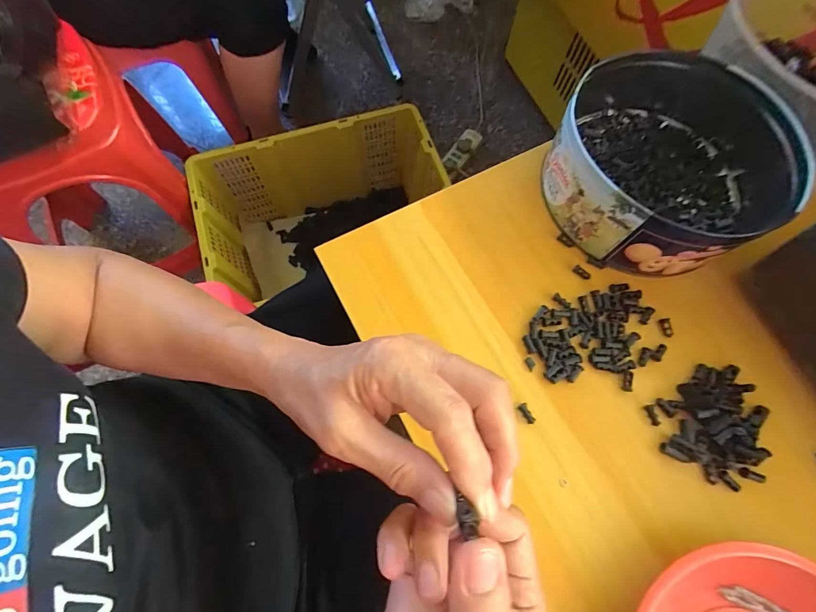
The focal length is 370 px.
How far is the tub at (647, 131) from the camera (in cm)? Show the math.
Opposite edges: (542, 162), (815, 162)
Physical size ≈ 25.3 cm
Size in pixels = 815 - 542 = 273 px
Depth = focal length · physical size / size in pixels = 370 · 25.3 / 273 = 34.3 cm
